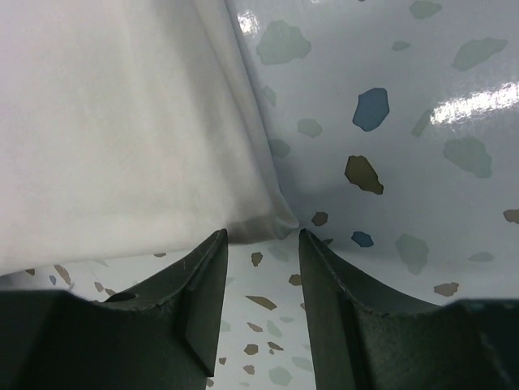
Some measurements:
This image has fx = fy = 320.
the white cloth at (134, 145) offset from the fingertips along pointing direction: 2.8 cm.
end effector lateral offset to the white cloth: Left by 5.8 cm.
